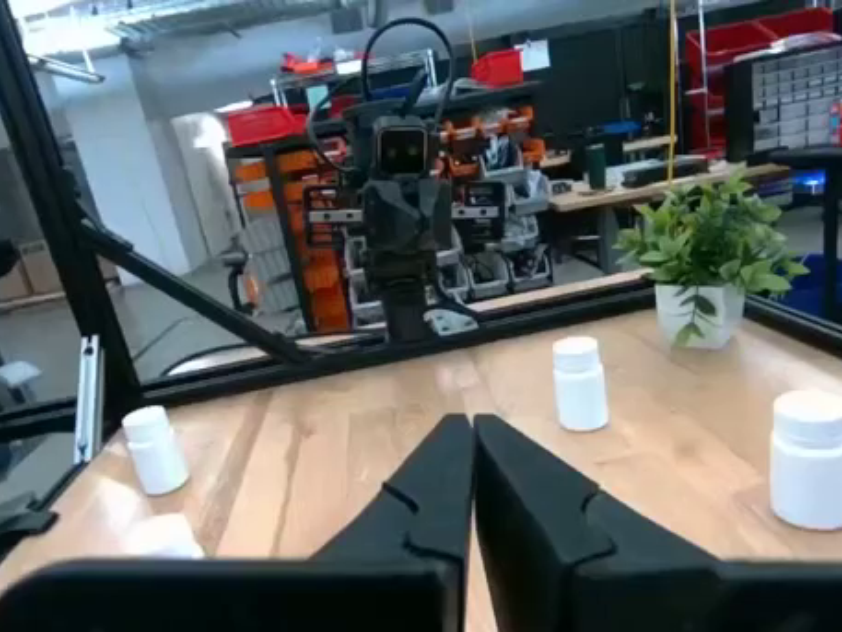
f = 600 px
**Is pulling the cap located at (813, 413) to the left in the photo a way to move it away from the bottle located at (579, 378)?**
no

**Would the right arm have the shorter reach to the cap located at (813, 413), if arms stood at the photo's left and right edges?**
yes

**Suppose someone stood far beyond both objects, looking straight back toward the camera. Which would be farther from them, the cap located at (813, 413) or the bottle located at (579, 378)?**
the cap

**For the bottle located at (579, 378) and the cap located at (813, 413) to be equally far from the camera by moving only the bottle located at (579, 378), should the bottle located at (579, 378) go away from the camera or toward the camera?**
toward the camera

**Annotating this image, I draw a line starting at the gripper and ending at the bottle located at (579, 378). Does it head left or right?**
right

